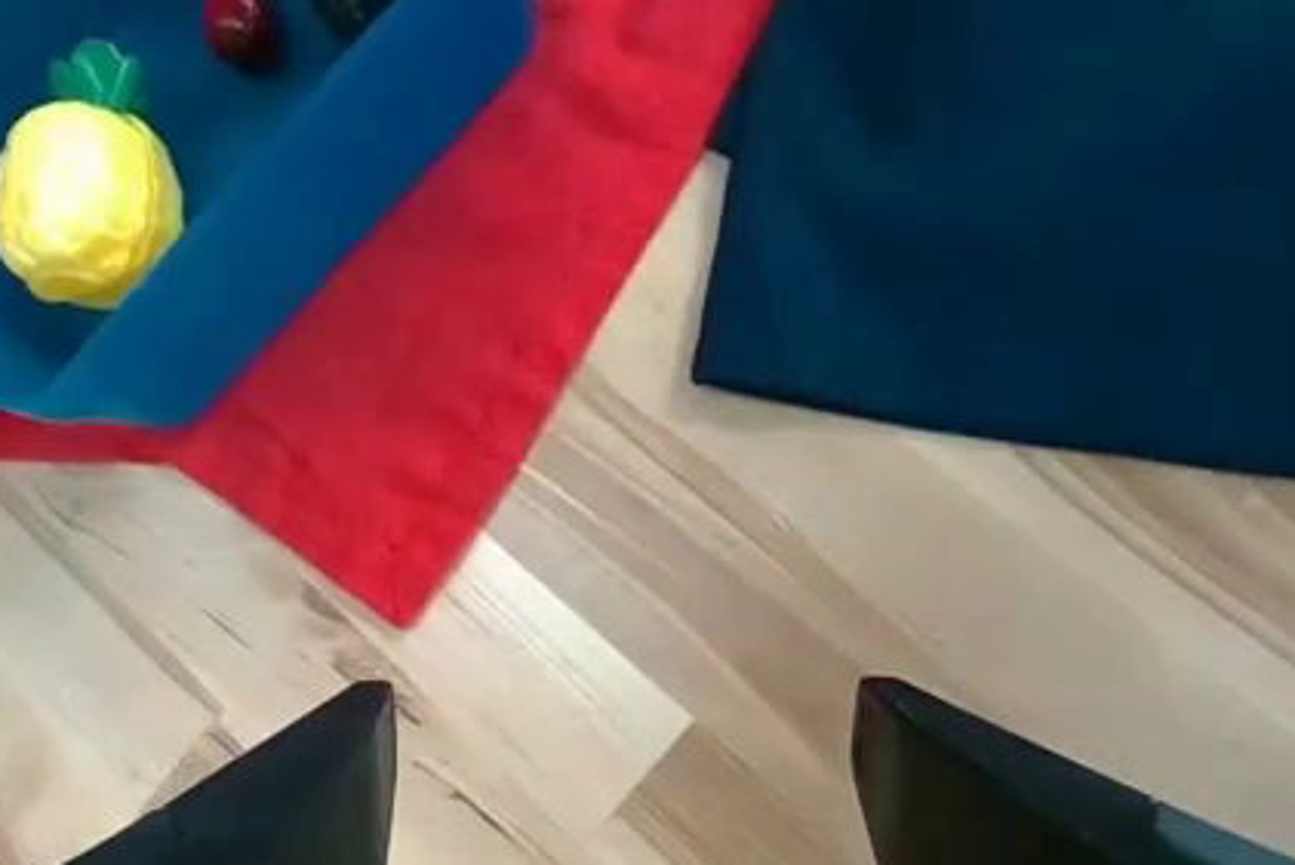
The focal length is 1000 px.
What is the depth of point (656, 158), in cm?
27.2
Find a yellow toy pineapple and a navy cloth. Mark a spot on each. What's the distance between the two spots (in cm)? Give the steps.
Yellow toy pineapple: at (87, 189), depth ≈ 25.4 cm
Navy cloth: at (1115, 220), depth ≈ 24.1 cm
Offset in the image plane ≈ 25.6 cm
Depth offset = 25.4 − 24.1 = 1.3 cm
Distance = √(offset in the image plane² + depth offset²) = √(25.6² + 1.3²) = 25.6 cm
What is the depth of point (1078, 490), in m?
0.239
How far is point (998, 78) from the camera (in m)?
0.248
